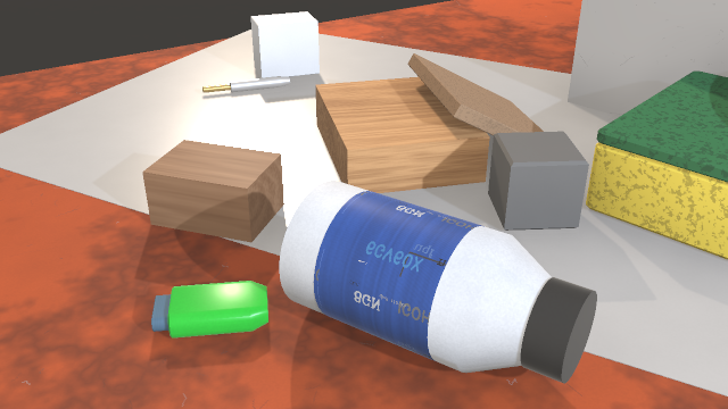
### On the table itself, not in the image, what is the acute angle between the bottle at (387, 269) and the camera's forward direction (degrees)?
Approx. 57 deg

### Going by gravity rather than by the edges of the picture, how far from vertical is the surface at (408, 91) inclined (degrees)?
Approx. 90 deg

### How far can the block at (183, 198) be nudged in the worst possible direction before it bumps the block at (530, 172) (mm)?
Approx. 98 millimeters

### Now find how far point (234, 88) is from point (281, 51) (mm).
Approx. 44 millimeters

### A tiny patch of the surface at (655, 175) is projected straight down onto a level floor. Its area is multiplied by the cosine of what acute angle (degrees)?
Approx. 90 deg

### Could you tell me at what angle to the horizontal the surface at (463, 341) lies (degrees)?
Approx. 88 deg

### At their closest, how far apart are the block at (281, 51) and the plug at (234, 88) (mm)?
Approx. 13 millimeters

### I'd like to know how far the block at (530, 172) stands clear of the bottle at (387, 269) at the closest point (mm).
Approx. 58 millimeters

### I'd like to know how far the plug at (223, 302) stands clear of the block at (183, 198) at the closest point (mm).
Approx. 40 millimeters

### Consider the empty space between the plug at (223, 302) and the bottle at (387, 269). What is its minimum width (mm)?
Approx. 8 millimeters

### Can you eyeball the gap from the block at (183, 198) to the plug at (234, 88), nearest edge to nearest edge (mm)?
Approx. 128 millimeters

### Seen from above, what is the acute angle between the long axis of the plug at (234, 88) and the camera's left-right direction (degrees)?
Approx. 18 deg

